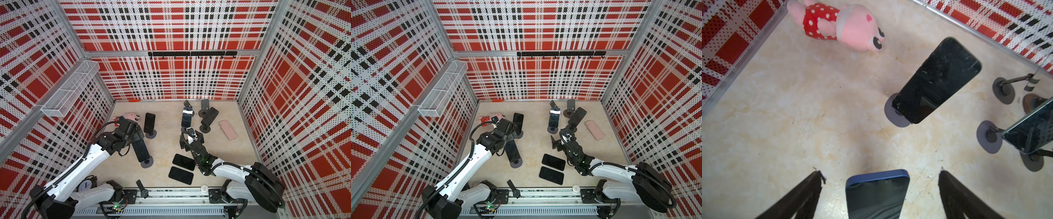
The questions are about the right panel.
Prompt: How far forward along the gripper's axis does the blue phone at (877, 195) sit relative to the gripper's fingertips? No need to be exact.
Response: approximately 2 cm

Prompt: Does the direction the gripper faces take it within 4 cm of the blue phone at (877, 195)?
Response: no

